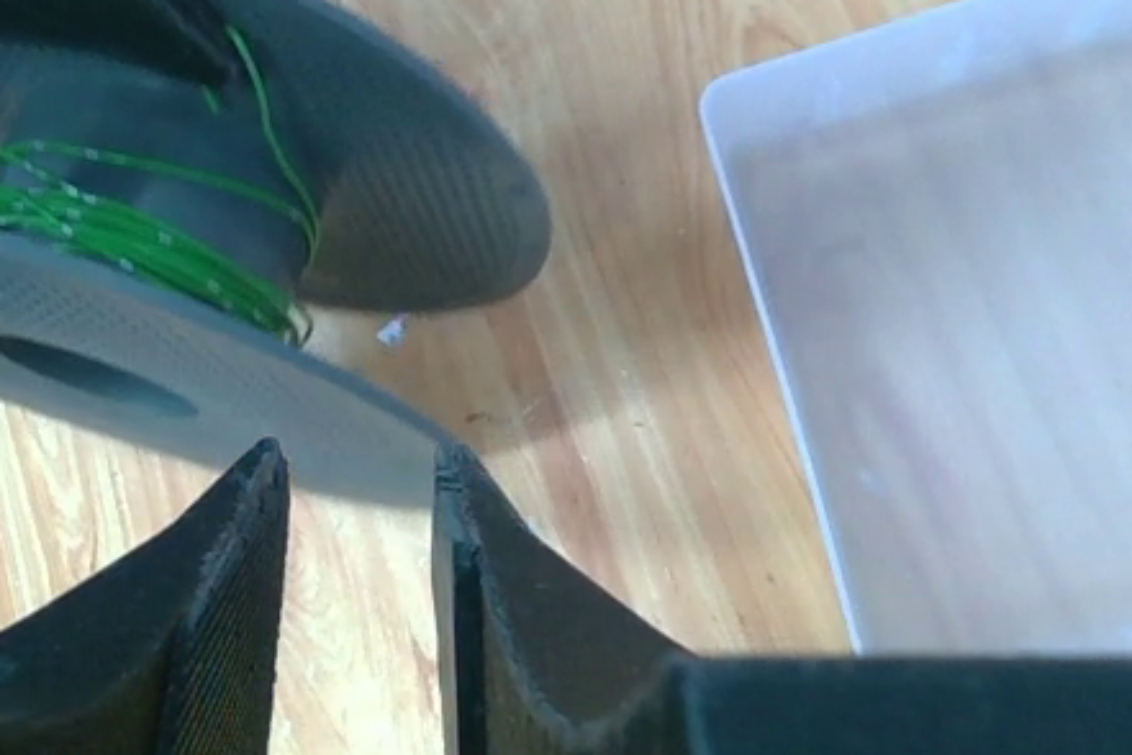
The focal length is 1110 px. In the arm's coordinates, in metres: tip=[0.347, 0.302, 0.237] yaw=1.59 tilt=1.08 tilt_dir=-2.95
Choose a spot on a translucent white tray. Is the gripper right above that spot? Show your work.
Translucent white tray: pixel (1117, 196)
Where the gripper would land: (596, 508)
Error right in the picture ≈ 0.154 m
Error up in the picture ≈ 0.088 m
Picture right, in the arm's axes = (cos(yaw), sin(yaw)) = (cos(1.59), sin(1.59)) = (-0.019, 1.000)
Picture up, in the arm's axes = (-sin(yaw), cos(yaw)) = (-1.000, -0.019)
Move = error right · picture right + error up · picture up = 0.154 · (-0.019, 1.000) + 0.088 · (-1.000, -0.019) = (-0.091, 0.152) m
Target = tip + move = (0.347, 0.302) + (-0.091, 0.152) = (0.256, 0.454) m
Length of the move = √((-0.091)² + 0.152²) = 0.177 m
Lined up (within 0.02 m)? 0.177 ≥ 0.02, so no
